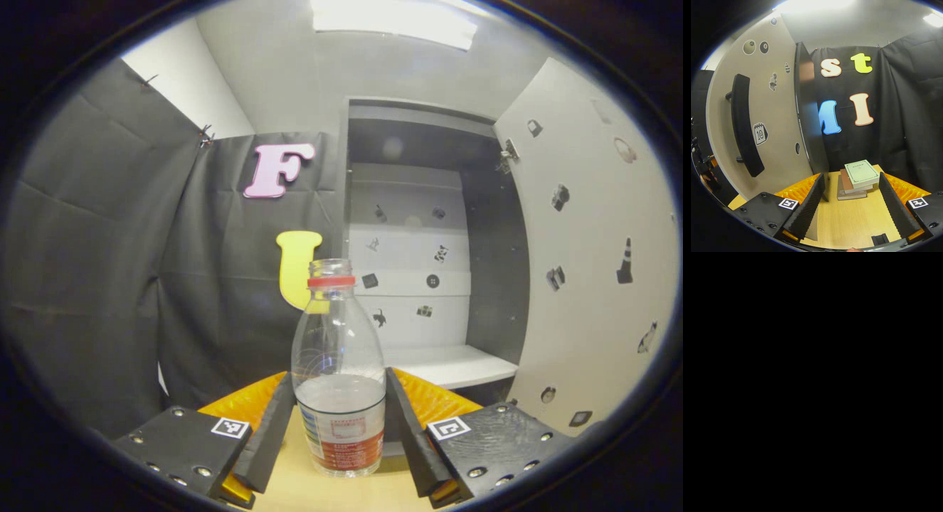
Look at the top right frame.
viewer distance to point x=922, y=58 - 34.8 centimeters
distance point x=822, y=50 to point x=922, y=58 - 86.8 centimeters
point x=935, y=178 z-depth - 32.4 centimeters
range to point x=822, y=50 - 85.4 centimeters
